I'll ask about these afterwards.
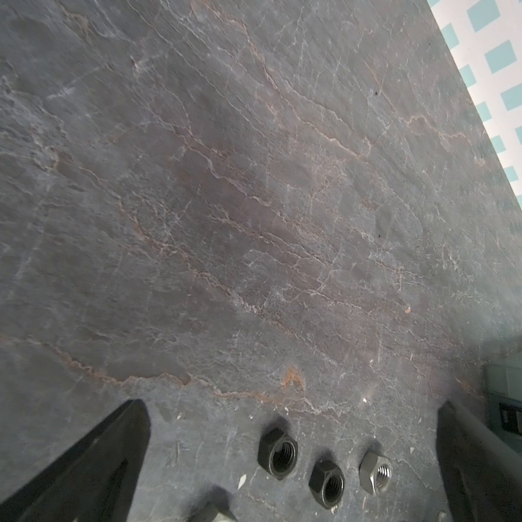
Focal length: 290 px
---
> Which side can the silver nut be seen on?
right
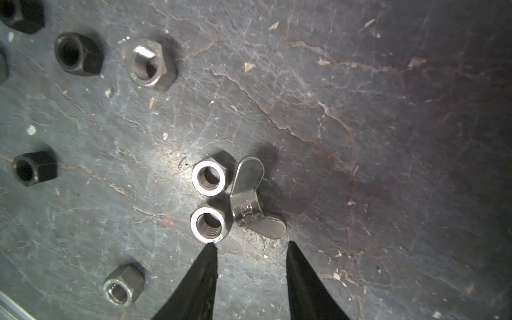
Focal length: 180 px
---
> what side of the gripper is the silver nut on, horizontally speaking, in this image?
left
